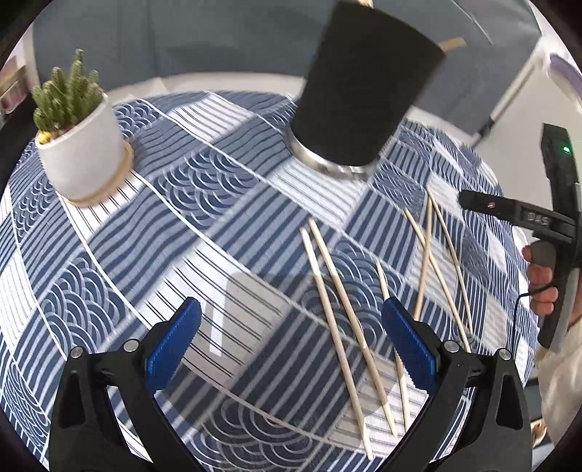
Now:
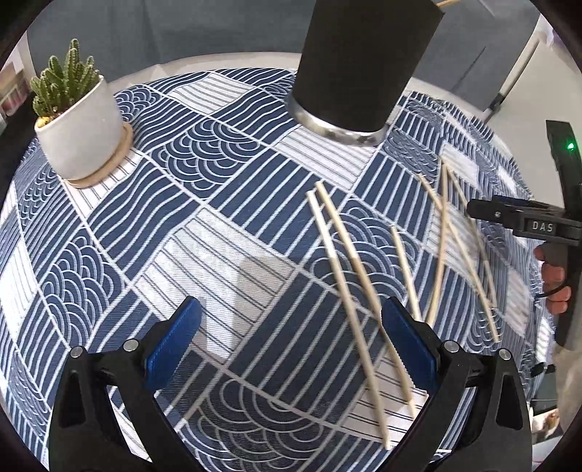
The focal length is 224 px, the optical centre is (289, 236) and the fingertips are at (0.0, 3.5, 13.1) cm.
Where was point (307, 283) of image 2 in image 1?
[299, 315]
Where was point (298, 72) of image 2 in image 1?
[298, 104]
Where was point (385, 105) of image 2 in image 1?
[378, 139]
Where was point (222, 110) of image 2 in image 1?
[221, 137]
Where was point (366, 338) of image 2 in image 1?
[350, 363]
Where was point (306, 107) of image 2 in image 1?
[302, 141]
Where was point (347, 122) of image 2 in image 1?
[340, 156]
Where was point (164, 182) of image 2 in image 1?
[164, 210]
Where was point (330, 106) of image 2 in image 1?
[326, 140]
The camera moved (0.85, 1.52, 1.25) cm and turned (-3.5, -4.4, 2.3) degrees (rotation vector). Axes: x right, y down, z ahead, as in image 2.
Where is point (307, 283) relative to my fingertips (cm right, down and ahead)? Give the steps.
Same point in image 1: (299, 315)
Lens distortion: too large to triangulate
Depth ≈ 13.1 cm
Right of the camera = (x - centre x) · depth / focal length = (307 - 289) · 13.1 / 224 = 1.1 cm
Down from the camera = (y - centre y) · depth / focal length = (283 - 236) · 13.1 / 224 = 2.7 cm
From the fingertips = (right, down, depth) - fingertips = (1.1, 2.7, 13.1) - (0.0, 3.5, 13.1) = (1.1, -0.8, 0.0) cm
Between the fingers? yes
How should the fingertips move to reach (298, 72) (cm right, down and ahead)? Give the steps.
Same point in image 1: (298, 104)
Lens distortion: too large to triangulate
Depth ≈ 17.5 cm
Right of the camera ≈ 0.9 cm
Down from the camera ≈ -16.0 cm
From the fingertips = (right, down, depth) - fingertips = (0.9, -16.0, 17.5) - (0.0, 3.5, 13.1) = (0.9, -19.5, 4.4) cm
Between the fingers? no
